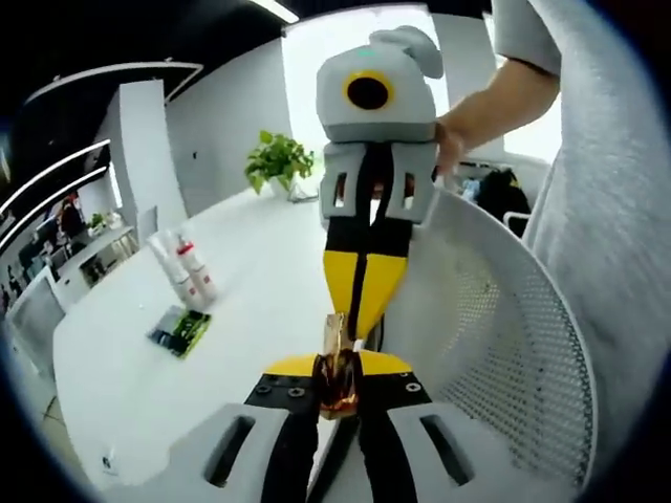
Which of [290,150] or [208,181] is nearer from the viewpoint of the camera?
[290,150]

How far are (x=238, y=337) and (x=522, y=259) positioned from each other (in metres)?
0.397

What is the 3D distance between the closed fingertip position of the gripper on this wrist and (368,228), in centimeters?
6.7

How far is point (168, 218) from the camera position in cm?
226.4

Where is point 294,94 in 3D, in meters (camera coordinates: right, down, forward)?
(-0.530, -1.824, 2.089)

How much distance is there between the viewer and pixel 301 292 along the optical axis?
0.431m

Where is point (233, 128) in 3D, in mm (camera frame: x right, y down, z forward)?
(-1421, -1646, 2403)

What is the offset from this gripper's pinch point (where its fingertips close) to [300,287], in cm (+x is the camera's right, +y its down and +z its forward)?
(-7.8, 2.3, 32.3)

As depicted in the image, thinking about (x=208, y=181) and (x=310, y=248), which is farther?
(x=208, y=181)

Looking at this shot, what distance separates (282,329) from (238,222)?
2.255ft

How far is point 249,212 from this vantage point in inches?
40.03

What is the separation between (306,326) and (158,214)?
2.906 m

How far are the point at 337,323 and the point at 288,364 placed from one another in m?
0.034

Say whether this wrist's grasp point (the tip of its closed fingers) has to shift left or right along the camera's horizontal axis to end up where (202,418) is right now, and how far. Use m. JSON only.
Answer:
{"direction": "left", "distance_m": 0.184}

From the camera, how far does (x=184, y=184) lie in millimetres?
2970

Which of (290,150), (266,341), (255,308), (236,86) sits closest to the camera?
(266,341)

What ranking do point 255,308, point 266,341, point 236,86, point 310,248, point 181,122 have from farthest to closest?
point 181,122 → point 236,86 → point 310,248 → point 255,308 → point 266,341

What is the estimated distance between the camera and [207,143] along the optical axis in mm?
2554

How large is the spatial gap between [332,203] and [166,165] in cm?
317.6

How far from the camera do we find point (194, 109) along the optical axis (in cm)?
232.0

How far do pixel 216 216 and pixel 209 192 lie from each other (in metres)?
2.424

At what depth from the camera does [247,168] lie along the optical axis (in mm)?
1085

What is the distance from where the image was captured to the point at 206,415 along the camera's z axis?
7.91 inches

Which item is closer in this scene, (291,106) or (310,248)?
(310,248)

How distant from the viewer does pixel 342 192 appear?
14.1cm

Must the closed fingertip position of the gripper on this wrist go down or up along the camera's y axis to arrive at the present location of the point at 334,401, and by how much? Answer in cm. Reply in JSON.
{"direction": "down", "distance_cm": 1.8}

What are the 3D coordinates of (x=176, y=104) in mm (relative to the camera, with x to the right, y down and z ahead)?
(-2688, -2429, 2303)
